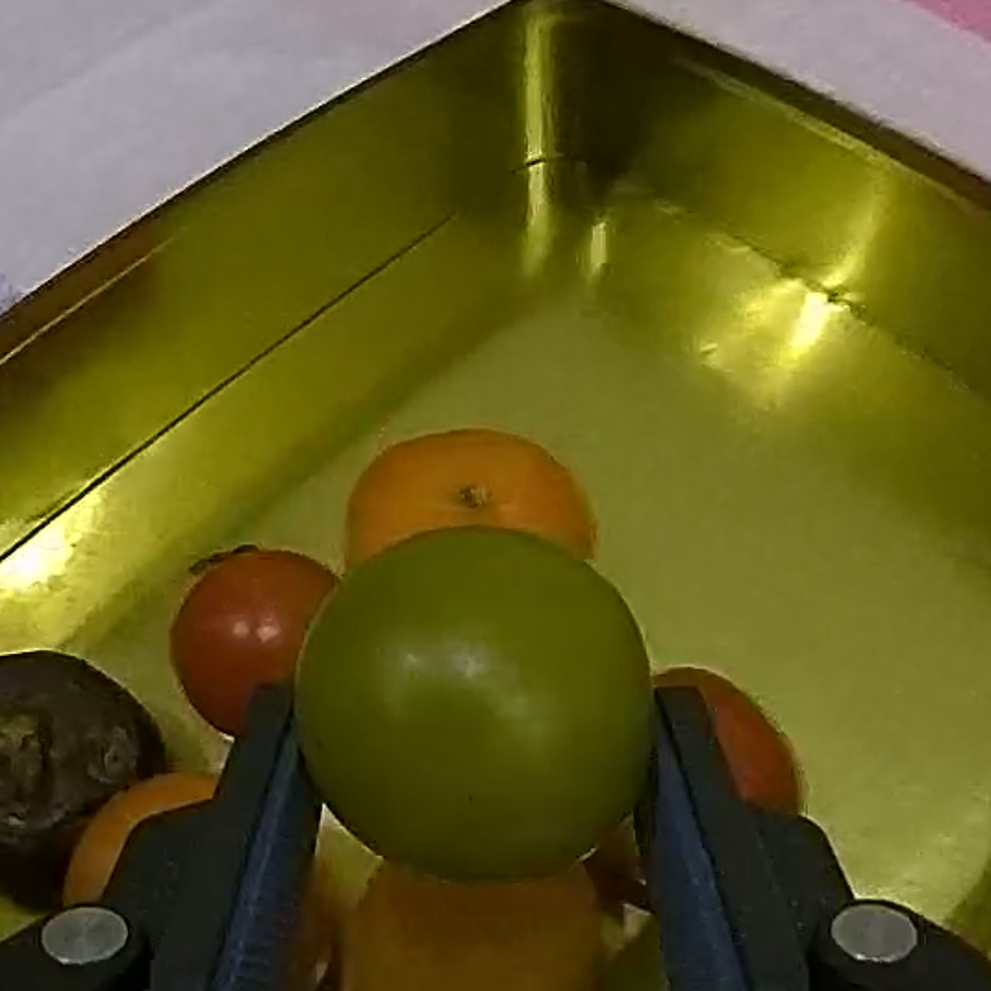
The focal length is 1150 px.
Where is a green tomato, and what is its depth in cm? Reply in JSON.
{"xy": [475, 691], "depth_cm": 9.9}
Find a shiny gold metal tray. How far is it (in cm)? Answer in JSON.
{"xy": [906, 458], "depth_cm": 20.5}
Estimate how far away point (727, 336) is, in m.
0.226
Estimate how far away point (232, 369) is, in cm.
22.5
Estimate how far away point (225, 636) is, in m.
0.167
